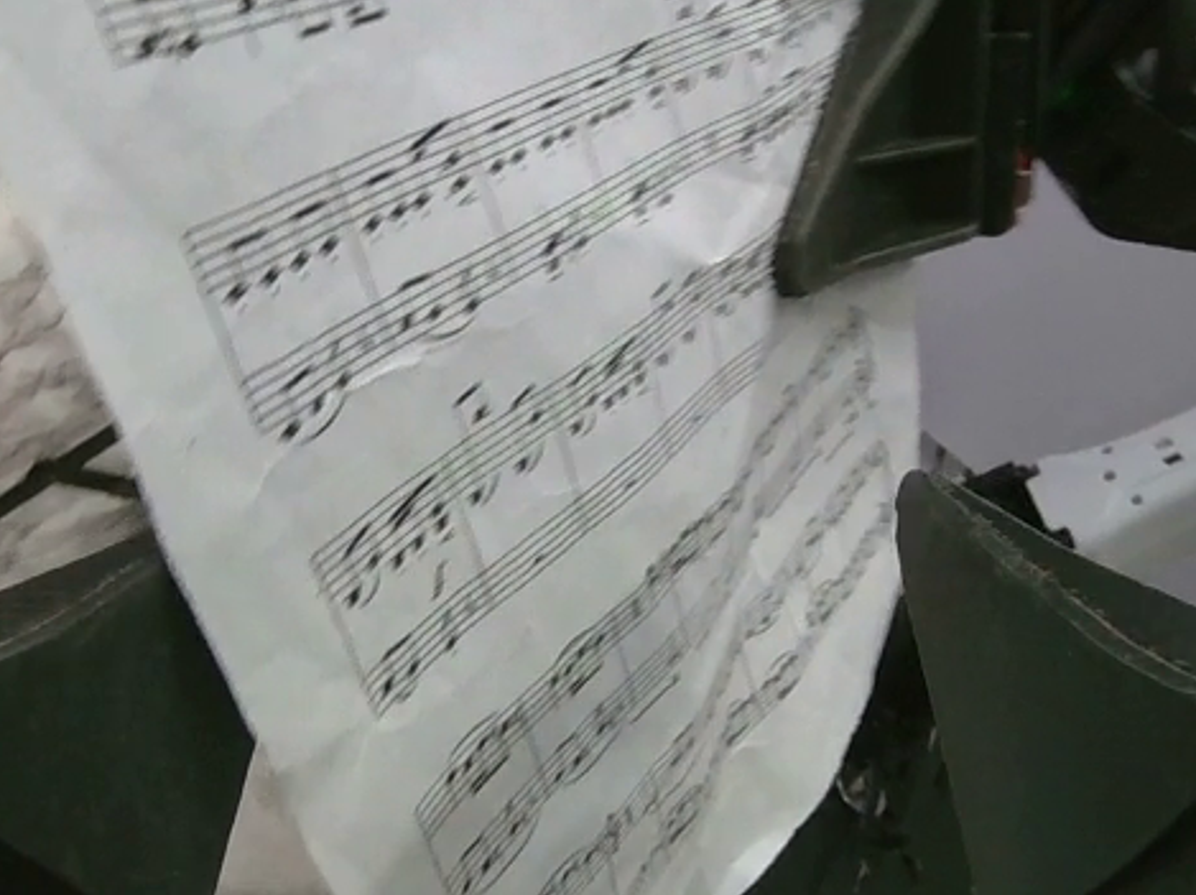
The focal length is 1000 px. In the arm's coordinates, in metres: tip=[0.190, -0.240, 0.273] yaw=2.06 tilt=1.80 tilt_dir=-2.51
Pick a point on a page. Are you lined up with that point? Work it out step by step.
Page: pixel (393, 72)
Going straight down, the gripper lands at: (551, 554)
Gap right in the picture ≈ -0.051 m
Gap up in the picture ≈ 0.012 m
Picture right, in the arm's axes = (cos(yaw), sin(yaw)) = (cos(2.06), sin(2.06)) = (-0.470, 0.883)
Picture up, in the arm's axes = (-sin(yaw), cos(yaw)) = (-0.883, -0.470)
Move = gap right · picture right + gap up · picture up = -0.051 · (-0.470, 0.883) + 0.012 · (-0.883, -0.470) = (0.013, -0.051) m
New position = tip + move = (0.190, -0.240) + (0.013, -0.051) = (0.203, -0.291) m
Distance to move = √(0.013² + (-0.051)²) = 0.053 m
Lined up (within 0.02 m)? 0.053 ≥ 0.02, so no
